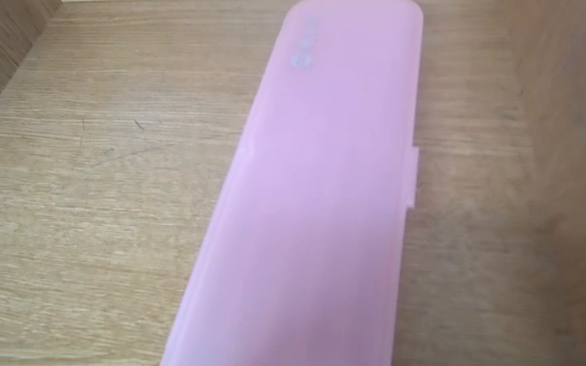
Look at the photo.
| nearer to lens (the spot at pixel (7, 176) / the spot at pixel (63, 297)) | spot at pixel (63, 297) |
| nearer to lens (the spot at pixel (88, 188) / the spot at pixel (16, 345)) | spot at pixel (16, 345) |
| the spot at pixel (389, 108) depth from viewpoint (cm) | 15.6 |
| range to the spot at pixel (17, 199) (cm) | 17.8 |
| the spot at pixel (265, 144) depth (cm) | 15.5 |
| spatial distance the spot at pixel (265, 144) to the spot at pixel (17, 199) (cm) | 13.1 |
